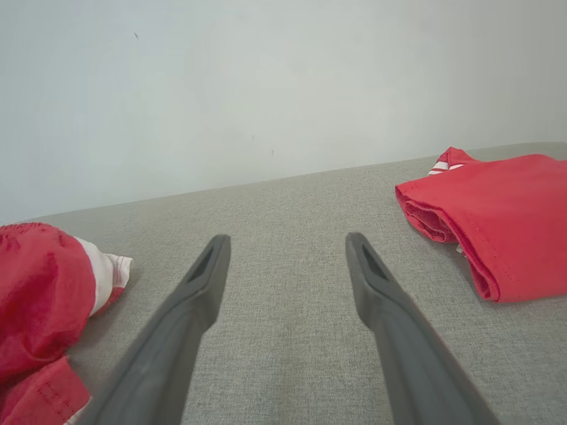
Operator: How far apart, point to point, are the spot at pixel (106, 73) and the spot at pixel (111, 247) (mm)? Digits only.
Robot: 400
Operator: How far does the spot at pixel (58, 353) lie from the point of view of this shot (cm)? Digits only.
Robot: 20.3
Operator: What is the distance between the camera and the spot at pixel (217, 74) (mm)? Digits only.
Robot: 543
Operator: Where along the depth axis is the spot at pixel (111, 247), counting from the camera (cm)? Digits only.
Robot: 33.7
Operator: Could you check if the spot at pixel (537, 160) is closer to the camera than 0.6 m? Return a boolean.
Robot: true
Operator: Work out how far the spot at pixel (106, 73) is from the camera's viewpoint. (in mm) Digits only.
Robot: 566
